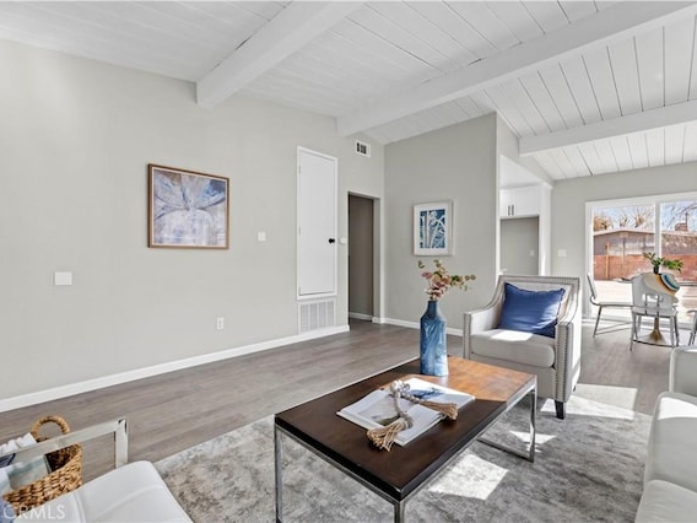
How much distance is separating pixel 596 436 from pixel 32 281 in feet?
13.2

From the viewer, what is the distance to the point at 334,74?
3.70 meters

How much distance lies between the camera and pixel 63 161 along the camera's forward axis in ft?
9.27

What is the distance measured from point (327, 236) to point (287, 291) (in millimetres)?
957

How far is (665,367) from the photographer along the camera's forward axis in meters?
3.38

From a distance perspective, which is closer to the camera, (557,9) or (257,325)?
(557,9)

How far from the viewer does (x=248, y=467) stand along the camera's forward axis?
181 cm

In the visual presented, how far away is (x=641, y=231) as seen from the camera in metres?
5.82

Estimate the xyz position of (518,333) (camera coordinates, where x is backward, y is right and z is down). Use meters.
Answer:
(-2.69, 1.30, 0.55)

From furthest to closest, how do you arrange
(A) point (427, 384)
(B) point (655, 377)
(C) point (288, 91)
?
1. (C) point (288, 91)
2. (B) point (655, 377)
3. (A) point (427, 384)

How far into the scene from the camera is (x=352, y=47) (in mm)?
3218

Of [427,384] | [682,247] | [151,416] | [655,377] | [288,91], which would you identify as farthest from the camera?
[682,247]

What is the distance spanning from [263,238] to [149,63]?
195 centimetres

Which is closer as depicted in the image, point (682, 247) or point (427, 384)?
point (427, 384)

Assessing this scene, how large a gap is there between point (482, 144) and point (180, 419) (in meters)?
4.43

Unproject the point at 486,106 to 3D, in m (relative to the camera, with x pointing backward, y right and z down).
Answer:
(-4.34, 1.71, -1.92)

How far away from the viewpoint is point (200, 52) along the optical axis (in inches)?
122

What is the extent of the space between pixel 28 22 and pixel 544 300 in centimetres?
431

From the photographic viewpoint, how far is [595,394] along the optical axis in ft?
8.91

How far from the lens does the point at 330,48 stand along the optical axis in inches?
128

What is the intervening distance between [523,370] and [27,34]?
4.35 meters

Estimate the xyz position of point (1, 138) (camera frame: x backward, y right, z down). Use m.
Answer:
(-2.57, -2.52, -0.90)

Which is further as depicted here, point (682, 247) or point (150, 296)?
point (682, 247)
